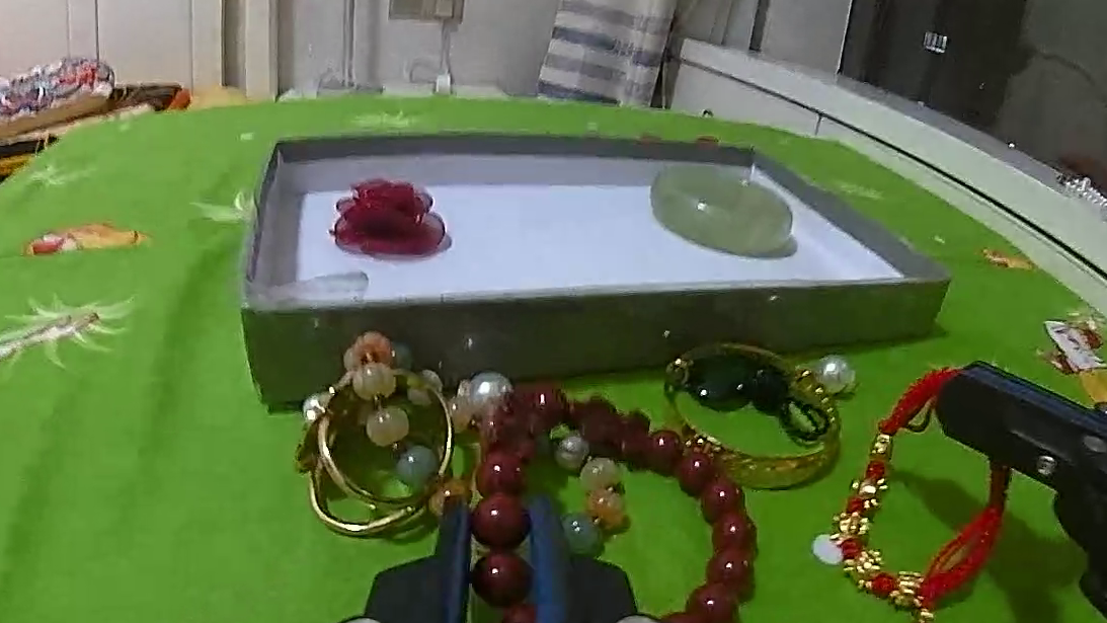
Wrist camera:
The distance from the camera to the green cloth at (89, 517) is 5 inches.
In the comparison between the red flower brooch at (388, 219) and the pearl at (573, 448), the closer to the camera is the pearl.
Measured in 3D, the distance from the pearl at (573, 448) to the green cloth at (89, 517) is 5 inches.
